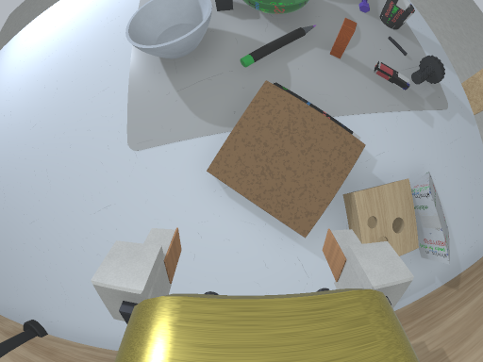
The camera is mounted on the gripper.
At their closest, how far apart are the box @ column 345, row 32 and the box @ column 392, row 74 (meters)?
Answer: 0.06
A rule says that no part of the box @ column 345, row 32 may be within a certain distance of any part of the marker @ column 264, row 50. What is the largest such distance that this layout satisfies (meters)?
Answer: 0.04
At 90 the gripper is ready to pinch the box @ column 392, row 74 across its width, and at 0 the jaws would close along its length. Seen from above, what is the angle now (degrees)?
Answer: 23
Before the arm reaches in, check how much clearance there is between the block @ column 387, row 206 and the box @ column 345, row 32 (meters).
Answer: 0.19
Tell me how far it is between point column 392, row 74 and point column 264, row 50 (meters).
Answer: 0.19
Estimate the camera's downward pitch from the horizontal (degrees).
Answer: 82
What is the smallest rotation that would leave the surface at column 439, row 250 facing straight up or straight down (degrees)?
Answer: 90
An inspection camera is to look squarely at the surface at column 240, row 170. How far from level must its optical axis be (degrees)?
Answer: 79
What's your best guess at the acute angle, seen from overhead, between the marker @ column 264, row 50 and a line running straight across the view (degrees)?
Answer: 37
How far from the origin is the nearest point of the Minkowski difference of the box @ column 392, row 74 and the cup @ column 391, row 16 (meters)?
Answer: 0.12
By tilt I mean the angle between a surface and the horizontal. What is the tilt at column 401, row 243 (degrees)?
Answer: 0
